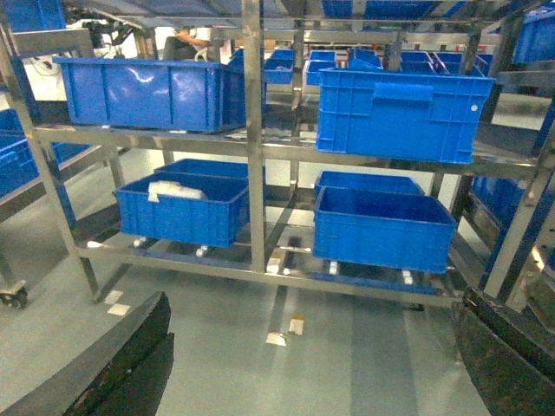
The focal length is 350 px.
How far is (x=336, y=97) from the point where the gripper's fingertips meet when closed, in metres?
0.651

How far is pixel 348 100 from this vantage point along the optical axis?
2.245 ft

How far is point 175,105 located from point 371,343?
96.5cm

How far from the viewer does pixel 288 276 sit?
1.064 meters

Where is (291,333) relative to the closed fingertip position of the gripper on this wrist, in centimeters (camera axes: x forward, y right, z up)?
(112.2, 0.3, -37.3)

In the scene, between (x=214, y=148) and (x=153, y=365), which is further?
(x=214, y=148)

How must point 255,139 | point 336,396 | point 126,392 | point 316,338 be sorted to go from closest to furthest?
point 126,392 < point 255,139 < point 336,396 < point 316,338

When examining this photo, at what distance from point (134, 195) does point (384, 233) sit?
2.713 ft

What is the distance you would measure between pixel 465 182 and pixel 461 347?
5.269 feet

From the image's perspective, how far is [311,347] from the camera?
3.844ft

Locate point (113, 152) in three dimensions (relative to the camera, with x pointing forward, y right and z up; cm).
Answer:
(174.8, -88.3, 34.1)

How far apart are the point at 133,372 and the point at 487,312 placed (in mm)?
87

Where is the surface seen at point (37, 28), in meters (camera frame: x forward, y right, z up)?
(1.314, -0.956, 0.737)

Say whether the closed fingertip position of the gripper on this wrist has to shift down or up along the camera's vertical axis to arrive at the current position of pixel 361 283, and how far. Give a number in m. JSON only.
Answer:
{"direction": "down", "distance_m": 0.169}

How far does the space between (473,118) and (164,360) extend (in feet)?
2.394

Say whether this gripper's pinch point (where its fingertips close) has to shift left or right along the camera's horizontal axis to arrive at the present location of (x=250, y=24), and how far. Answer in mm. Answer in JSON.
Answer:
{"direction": "left", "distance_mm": 91}

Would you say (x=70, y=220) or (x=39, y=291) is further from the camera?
(x=39, y=291)

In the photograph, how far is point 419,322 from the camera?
49.81 inches

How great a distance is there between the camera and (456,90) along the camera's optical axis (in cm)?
64.4

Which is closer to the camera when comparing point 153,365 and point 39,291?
point 153,365

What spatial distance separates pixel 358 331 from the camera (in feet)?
4.029

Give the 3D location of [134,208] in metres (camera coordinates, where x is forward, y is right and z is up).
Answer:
(1.190, -0.525, 0.040)

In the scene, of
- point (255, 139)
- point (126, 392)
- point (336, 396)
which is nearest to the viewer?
point (126, 392)

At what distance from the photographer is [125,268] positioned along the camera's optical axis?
150.5 centimetres

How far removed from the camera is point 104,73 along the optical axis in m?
0.919

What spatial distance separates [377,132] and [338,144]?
0.081 meters

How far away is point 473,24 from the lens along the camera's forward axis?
3.726 feet
